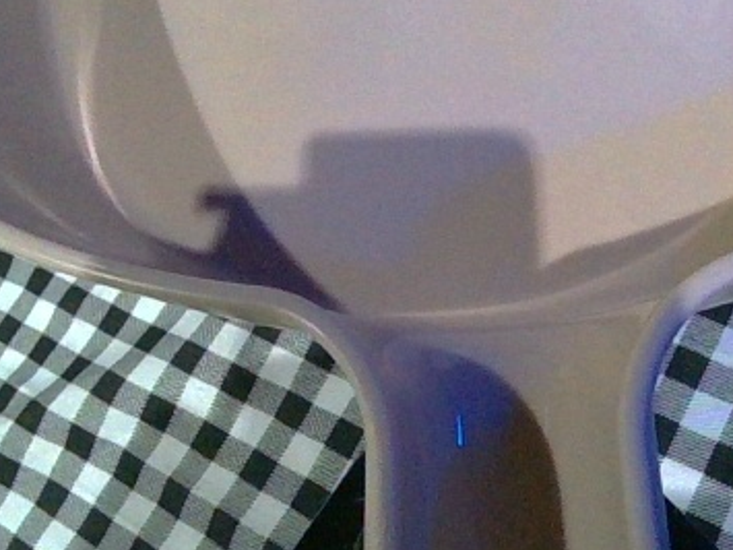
Say whether point (562, 377) is located less than 4.3 cm from the camera that shot this.
A) Yes
B) No
Answer: B)
distance camera point (579, 271)
A) 24.8 cm
B) 14.5 cm
C) 8.5 cm
Answer: B)
Checking: how far is point (168, 445) from point (562, 377)?
A) 20.1 cm
B) 86.7 cm
C) 41.8 cm
Answer: A)
Work out how far point (102, 323) is from the camera's viewpoint.
A) 29.4 cm
B) 19.0 cm
Answer: A)
Which is the more faraway one, point (316, 189) or point (168, 445)?
A) point (168, 445)
B) point (316, 189)
Answer: A)
